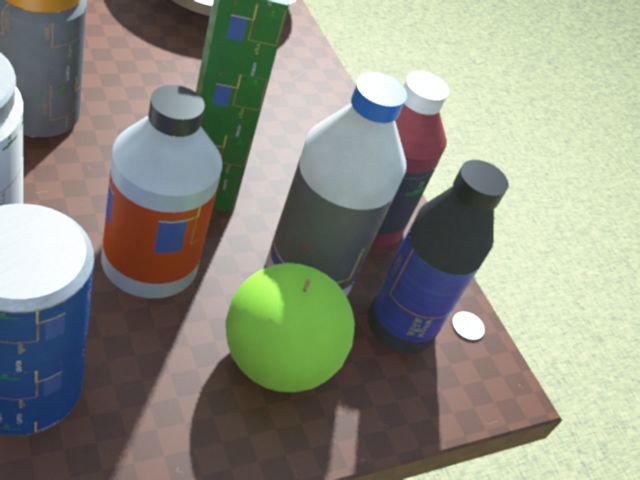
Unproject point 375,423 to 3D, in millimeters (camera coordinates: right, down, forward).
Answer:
(35, 116, 503)

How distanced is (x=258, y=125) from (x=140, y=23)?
0.523ft

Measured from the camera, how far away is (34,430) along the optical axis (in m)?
0.433

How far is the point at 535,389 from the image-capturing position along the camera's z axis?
1.827ft

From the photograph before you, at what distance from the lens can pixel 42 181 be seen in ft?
1.854

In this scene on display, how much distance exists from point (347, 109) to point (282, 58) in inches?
11.59

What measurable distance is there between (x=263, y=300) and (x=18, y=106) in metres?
0.175

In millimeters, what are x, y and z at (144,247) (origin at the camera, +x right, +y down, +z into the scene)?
(-108, 5, 486)

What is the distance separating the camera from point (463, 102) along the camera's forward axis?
220.1cm

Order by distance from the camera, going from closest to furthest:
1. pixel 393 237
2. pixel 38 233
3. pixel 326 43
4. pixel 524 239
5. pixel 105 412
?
pixel 38 233
pixel 105 412
pixel 393 237
pixel 326 43
pixel 524 239

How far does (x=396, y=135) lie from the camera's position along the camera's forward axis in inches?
18.79

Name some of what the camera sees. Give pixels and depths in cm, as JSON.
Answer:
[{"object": "bottle", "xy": [344, 184], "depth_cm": 47.1}]

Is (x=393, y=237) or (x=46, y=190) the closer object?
(x=46, y=190)

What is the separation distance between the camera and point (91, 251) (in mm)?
384

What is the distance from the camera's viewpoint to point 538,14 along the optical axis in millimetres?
2684

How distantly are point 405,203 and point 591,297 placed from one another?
53.24 inches

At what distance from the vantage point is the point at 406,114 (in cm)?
53.8

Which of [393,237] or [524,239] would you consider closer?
[393,237]
